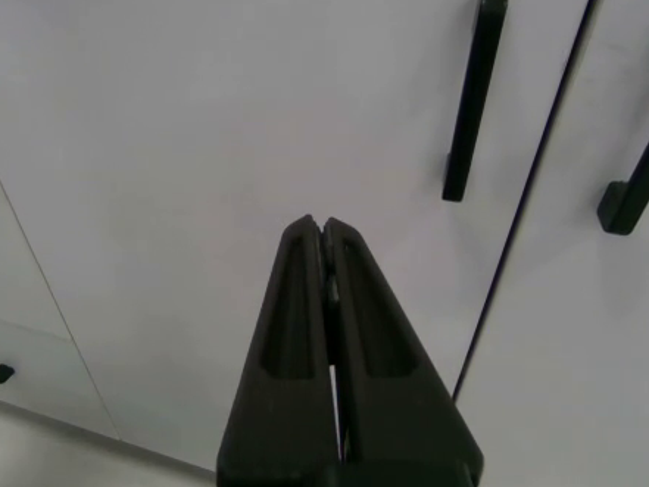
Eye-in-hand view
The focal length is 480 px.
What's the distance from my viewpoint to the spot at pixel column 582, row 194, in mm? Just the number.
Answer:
236
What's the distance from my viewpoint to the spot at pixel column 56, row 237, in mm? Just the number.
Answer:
358
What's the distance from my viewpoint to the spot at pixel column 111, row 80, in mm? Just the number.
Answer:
259
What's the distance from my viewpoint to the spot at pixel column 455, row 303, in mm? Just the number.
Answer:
294
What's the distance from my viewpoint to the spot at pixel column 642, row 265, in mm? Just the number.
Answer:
249
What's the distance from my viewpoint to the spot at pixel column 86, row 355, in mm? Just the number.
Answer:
464
